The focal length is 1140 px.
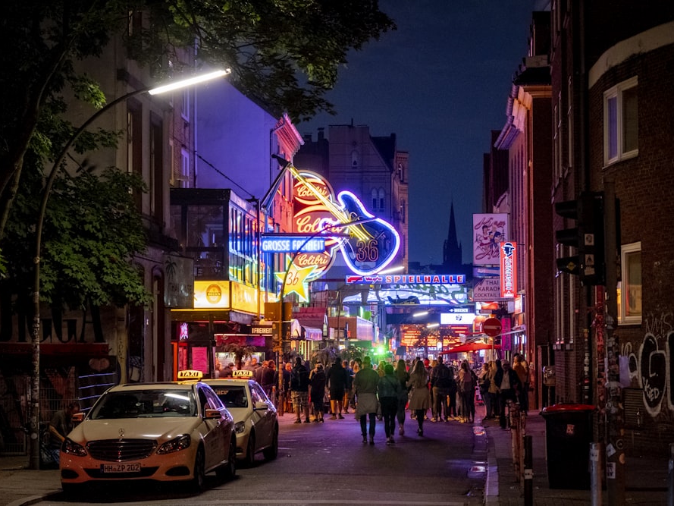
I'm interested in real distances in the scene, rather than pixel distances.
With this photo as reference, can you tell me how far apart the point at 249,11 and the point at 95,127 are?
10.7 metres

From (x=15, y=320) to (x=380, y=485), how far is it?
1246 centimetres

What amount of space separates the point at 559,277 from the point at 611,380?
67.4ft

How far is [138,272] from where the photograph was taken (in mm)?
24362

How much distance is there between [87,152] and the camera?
27.1m

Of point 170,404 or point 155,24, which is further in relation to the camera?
point 155,24

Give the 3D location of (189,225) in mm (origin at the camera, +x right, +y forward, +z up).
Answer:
(-5294, 41109, 982)

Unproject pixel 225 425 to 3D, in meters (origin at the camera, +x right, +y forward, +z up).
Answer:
(-1.60, 16.43, -2.48)

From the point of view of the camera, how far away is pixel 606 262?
10.5 meters

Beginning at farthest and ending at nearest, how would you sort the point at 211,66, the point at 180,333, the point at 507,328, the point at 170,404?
the point at 507,328
the point at 180,333
the point at 211,66
the point at 170,404

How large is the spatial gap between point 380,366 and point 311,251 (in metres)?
18.4

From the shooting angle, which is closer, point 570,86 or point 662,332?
point 662,332

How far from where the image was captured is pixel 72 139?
18.3 metres

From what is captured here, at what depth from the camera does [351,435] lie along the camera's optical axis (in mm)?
26548

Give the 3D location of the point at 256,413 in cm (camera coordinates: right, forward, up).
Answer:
(-136, 1939, -273)

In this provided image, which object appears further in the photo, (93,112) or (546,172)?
(546,172)

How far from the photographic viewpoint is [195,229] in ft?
135

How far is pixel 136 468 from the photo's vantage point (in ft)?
46.3

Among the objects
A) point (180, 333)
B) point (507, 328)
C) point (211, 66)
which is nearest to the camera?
point (211, 66)

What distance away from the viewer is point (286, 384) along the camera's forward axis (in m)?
38.2

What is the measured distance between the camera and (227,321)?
116ft

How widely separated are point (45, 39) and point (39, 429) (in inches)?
411

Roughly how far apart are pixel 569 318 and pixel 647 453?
9237 millimetres
